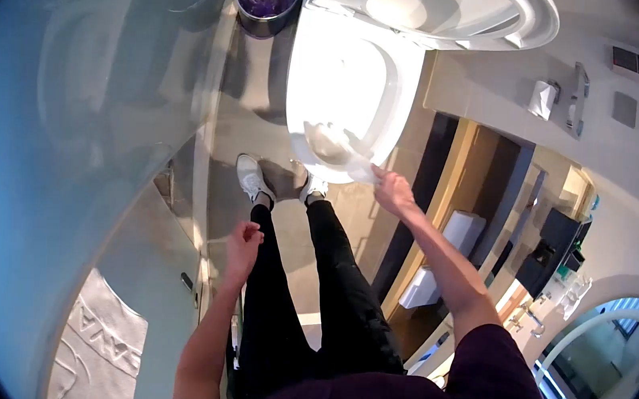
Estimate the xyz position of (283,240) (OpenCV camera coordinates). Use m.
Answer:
(-0.191, 0.219, 1.284)

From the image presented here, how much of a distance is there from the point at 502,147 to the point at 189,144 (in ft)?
4.84

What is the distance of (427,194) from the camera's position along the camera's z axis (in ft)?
3.97

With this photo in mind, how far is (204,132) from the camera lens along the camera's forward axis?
2.801 ft

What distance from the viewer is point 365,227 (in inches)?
51.99

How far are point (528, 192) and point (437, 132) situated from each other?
66.7 cm

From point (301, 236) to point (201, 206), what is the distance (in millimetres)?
543

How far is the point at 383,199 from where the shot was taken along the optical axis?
481 mm

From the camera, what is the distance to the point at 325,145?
70.9 cm

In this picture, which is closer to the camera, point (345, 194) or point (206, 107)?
point (206, 107)

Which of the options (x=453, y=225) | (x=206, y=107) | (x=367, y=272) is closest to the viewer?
(x=206, y=107)

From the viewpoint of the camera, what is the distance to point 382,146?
26.84 inches

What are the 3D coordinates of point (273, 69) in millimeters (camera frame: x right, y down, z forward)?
(-184, -515, 867)

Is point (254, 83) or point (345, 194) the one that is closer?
point (254, 83)

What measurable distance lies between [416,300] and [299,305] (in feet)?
2.27

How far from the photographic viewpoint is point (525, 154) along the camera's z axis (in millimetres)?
980

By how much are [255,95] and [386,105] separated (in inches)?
20.16

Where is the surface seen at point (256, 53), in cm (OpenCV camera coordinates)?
(-24.0, -54.8, 78.7)

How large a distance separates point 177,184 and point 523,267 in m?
1.33

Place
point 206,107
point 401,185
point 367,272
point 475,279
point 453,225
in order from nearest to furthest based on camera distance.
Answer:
point 475,279 < point 401,185 < point 206,107 < point 453,225 < point 367,272

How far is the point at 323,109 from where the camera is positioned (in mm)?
774

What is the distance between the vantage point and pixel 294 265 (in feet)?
4.37

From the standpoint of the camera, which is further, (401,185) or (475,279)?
(401,185)
